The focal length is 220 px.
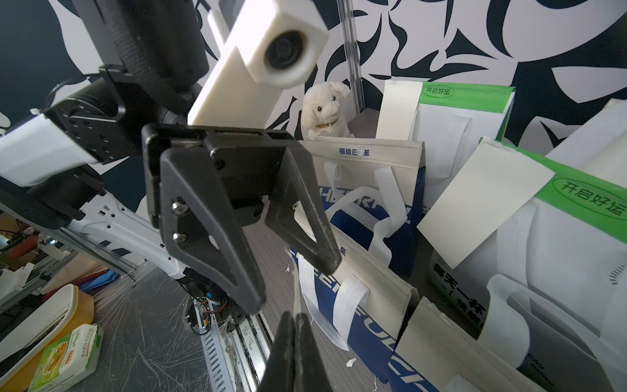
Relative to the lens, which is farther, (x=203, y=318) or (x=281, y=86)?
(x=203, y=318)

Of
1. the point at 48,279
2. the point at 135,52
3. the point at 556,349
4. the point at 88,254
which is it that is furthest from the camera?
the point at 48,279

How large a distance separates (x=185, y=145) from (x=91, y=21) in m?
0.113

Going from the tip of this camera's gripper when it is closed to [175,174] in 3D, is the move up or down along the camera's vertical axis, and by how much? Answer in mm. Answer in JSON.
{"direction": "up", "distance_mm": 61}

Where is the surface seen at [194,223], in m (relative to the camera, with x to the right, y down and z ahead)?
(-0.062, 0.014, 0.127)

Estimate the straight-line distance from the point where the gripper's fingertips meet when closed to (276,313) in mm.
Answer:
437

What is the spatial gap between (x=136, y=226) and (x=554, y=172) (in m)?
0.566

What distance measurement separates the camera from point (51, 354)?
53.4 cm

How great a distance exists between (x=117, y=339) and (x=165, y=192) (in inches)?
28.15

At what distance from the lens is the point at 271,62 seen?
0.337 ft

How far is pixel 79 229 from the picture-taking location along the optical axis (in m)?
0.351

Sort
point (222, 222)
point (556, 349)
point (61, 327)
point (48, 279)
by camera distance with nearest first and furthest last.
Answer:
point (222, 222), point (556, 349), point (61, 327), point (48, 279)

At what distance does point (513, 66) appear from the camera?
1.576ft

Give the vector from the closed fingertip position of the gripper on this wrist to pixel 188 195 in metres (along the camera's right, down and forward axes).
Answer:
(-0.055, -0.052, 0.010)

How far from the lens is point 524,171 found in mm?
215

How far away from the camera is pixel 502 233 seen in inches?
9.09

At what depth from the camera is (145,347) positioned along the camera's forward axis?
537 millimetres

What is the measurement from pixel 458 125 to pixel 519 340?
297 mm

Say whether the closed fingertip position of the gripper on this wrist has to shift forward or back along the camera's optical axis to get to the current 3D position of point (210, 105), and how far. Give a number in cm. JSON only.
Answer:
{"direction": "forward", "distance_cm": 2.8}

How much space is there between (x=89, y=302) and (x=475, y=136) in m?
1.054

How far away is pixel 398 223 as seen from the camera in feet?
1.061

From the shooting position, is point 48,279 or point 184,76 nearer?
point 184,76

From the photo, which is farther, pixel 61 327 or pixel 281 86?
pixel 61 327

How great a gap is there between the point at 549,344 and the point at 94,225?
0.617 m

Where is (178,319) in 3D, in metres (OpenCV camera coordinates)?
(-0.312, 0.288, 0.555)

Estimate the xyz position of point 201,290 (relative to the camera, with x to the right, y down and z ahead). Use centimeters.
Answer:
(-21.7, 18.8, 47.6)

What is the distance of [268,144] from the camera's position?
0.474 ft
